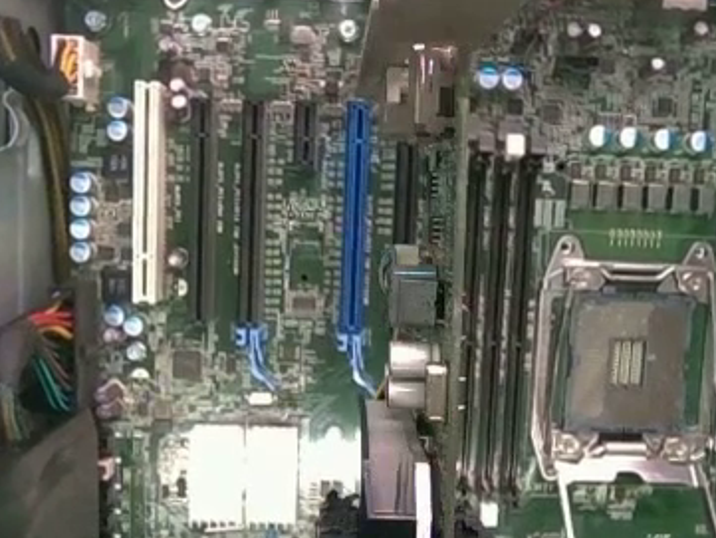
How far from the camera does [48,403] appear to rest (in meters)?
0.292

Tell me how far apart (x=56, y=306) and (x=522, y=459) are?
0.645ft

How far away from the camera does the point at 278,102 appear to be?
0.314 m

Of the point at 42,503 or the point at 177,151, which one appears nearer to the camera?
the point at 42,503

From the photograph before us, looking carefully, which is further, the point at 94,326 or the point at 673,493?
the point at 673,493

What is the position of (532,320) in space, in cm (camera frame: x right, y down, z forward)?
(7.2, 2.1, 32.2)

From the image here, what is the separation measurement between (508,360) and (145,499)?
163 millimetres

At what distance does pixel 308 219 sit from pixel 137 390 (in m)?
0.100

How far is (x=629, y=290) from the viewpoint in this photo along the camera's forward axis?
0.321m

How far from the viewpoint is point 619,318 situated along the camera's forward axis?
322mm

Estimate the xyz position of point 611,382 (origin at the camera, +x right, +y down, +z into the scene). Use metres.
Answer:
(0.106, 0.047, 0.324)

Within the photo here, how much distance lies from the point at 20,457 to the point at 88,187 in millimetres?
114

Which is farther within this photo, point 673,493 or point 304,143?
point 673,493

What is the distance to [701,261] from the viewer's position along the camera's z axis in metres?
0.322

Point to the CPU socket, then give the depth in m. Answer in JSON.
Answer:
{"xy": [623, 358], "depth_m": 0.323}

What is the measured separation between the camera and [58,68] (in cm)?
27.7

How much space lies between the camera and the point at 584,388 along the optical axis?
324 mm

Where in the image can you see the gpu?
(401,529)

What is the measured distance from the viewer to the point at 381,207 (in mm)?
316
